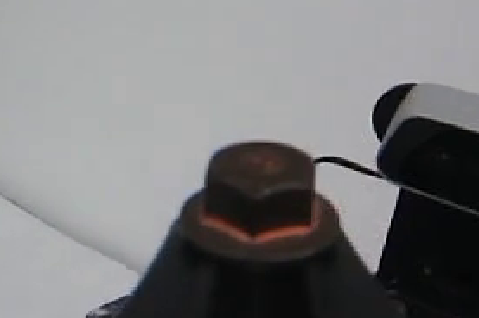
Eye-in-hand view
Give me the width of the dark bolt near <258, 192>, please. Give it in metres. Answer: 0.014
